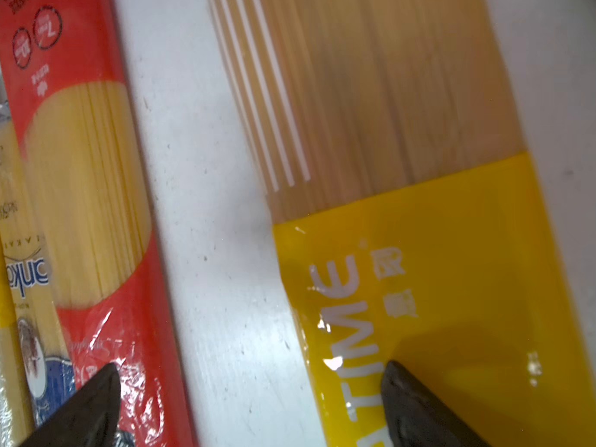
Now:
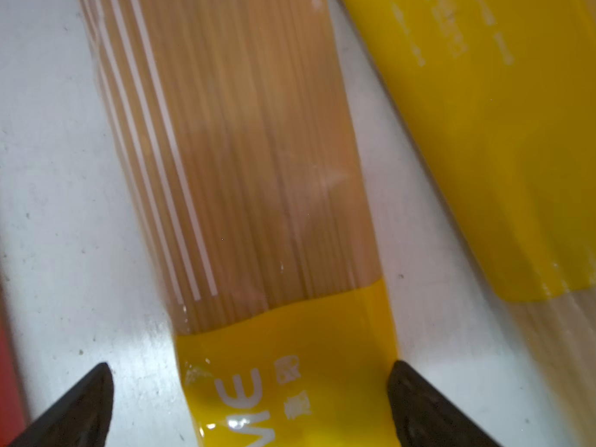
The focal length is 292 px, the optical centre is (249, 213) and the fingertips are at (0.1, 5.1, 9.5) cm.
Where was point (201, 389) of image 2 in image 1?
[296, 275]
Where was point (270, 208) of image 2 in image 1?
[365, 87]
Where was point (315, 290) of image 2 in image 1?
[423, 172]
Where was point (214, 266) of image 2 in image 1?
[305, 150]
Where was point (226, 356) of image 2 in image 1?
[320, 242]
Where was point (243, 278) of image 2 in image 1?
[333, 162]
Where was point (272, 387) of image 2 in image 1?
[370, 278]
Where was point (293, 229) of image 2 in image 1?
[395, 105]
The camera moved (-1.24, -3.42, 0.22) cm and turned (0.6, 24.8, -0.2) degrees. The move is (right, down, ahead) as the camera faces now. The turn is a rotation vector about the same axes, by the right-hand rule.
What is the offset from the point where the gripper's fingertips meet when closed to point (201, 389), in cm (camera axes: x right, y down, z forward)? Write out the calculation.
Same point in image 1: (296, 275)
Lens distortion: small
With the camera's turn undone = (296, 275) rotated by (-0.6, -24.8, 0.2) degrees = (167, 280)
Shift in y = 280 − 389 = -109 px
Pixels from centre = 280 − 213 = 67 px
Depth = (focal length × move down − pixels from centre × move ahead) / shift = (292 × (-3.42) − 67 × 0.22) / (-109) = (-998.64 − 14.74) / (-109) = -1013.38 / (-109) = 9.3 cm
Right of the camera ≈ -1.5 cm
Down from the camera ≈ 5.2 cm
Offset = (right, down, depth) − fingertips = (-1.5, 5.2, 9.3) − (0.1, 5.1, 9.5) = (-1.6, 0.1, -0.2) cm
Is that point where the fingertips would close? yes
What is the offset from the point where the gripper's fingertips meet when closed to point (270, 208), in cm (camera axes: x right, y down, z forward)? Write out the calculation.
Same point in image 1: (365, 87)
Lens distortion: small
With the camera's turn undone = (365, 87) rotated by (-0.6, -24.8, 0.2) degrees = (233, 99)
Shift in y = 99 − 208 = -109 px
Pixels from centre = 99 − 213 = -114 px
Depth = (focal length × move down − pixels from centre × move ahead) / shift = (292 × (-3.42) − (-114) × 0.22) / (-109) = (-998.64 − (-25.08)) / (-109) = -973.56 / (-109) = 8.9 cm
Right of the camera = (x − centre x) × depth / focal length = (270 − 249) × 8.9 / 292 = 0.6 cm
Down from the camera = (y − centre y) × depth / focal length = (208 − 213) × 8.9 / 292 = -0.2 cm
Offset = (right, down, depth) − fingertips = (0.6, -0.2, 8.9) − (0.1, 5.1, 9.5) = (0.5, -5.3, -0.6) cm
Is that point where the fingertips would close? no
